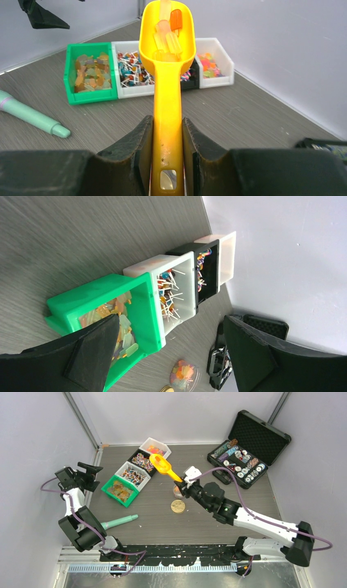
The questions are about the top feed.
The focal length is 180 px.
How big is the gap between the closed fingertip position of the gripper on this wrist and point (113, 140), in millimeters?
326

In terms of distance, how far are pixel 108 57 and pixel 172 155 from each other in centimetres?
49.8

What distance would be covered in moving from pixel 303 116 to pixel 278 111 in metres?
0.09

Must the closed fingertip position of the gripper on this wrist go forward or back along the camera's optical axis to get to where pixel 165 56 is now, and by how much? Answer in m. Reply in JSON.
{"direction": "forward", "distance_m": 0.040}

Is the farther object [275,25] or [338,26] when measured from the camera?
[275,25]

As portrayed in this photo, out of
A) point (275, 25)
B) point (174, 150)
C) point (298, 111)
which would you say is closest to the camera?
point (174, 150)

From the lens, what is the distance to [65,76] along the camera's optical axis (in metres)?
0.44

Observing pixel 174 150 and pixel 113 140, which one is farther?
pixel 113 140

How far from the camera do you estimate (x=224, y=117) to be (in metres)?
0.52

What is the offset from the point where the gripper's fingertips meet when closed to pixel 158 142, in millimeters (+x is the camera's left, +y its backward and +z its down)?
(6, 26, 11)

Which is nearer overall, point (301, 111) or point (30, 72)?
point (30, 72)

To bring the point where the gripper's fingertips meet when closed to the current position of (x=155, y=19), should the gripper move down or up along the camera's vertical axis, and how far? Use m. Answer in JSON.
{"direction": "up", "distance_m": 0.115}

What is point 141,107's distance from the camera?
19.80 inches

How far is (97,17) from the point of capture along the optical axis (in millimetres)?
689

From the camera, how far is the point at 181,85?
20.66 inches

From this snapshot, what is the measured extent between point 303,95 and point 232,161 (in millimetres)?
665

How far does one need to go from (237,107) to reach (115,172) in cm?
55.0

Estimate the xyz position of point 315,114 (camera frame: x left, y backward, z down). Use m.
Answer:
(-0.466, -0.565, 0.045)

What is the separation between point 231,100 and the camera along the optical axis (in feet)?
1.85

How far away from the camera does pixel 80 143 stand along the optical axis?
0.42 meters

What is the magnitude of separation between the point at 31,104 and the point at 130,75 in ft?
0.89

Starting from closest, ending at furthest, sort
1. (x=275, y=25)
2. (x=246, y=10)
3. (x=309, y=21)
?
1. (x=309, y=21)
2. (x=275, y=25)
3. (x=246, y=10)

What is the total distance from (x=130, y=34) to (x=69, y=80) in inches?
13.53

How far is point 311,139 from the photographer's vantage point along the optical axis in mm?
452

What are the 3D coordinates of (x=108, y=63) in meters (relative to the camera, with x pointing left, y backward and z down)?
(0.193, -0.542, -0.114)

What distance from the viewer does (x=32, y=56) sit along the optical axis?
1.868ft

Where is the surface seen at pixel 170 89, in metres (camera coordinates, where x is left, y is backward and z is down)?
(0.001, -0.146, -0.009)
